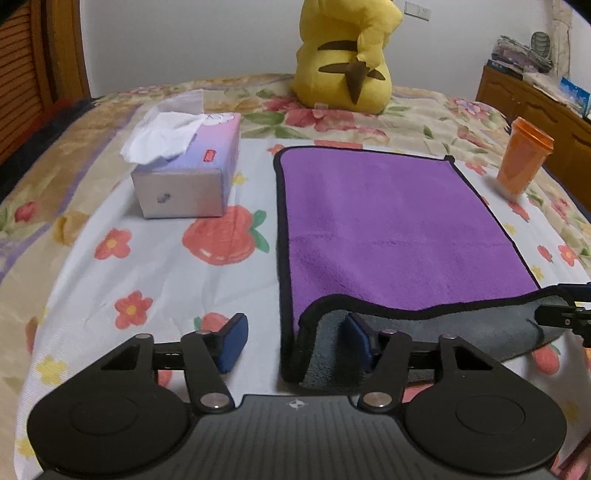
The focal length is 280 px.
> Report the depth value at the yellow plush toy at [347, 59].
around 464 mm
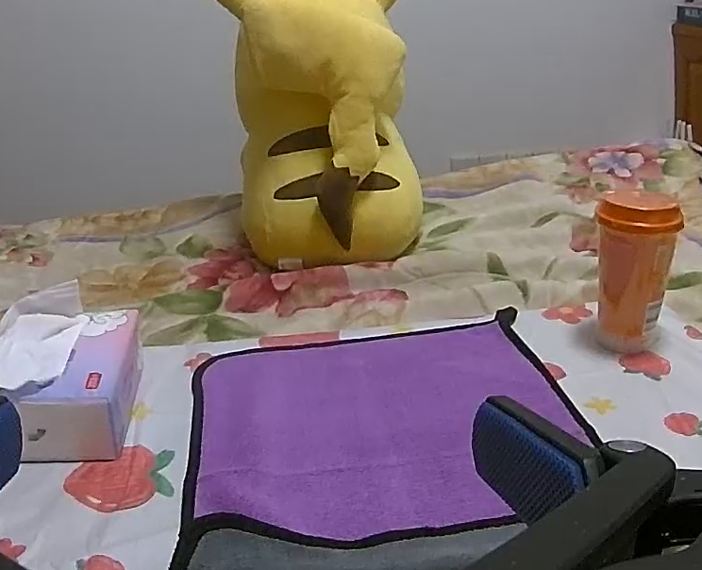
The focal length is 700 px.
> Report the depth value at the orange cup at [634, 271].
around 574 mm
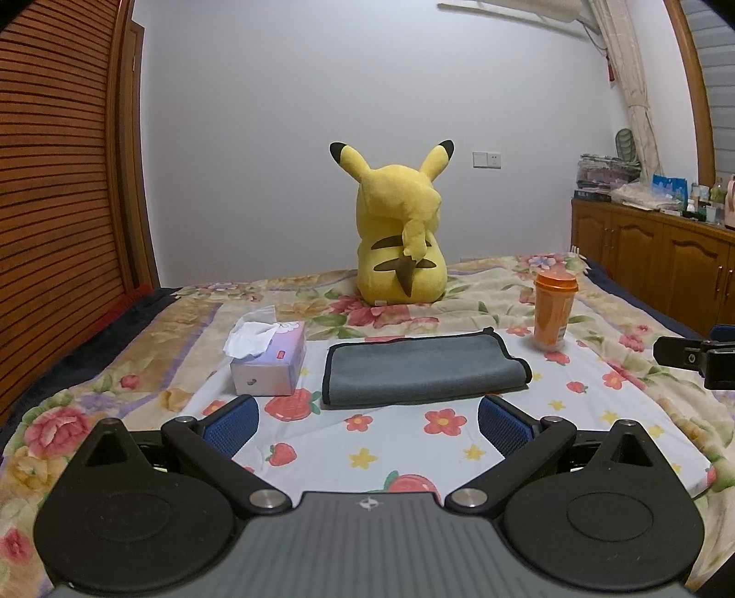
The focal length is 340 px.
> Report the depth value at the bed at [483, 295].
around 891 mm
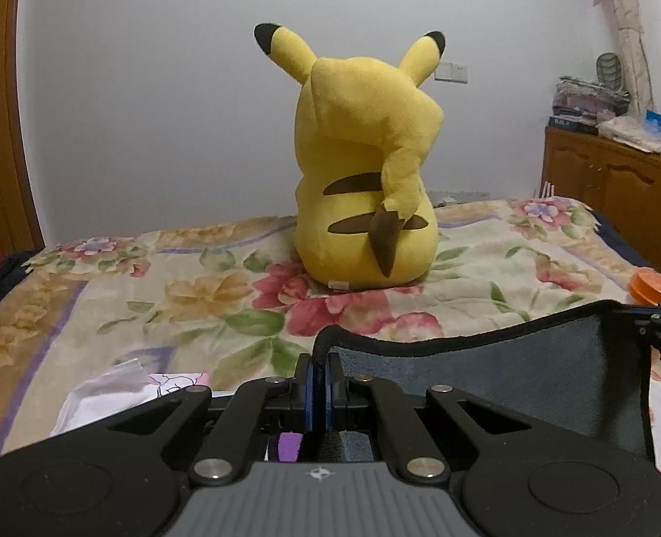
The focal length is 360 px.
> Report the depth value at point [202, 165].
around 1382 mm
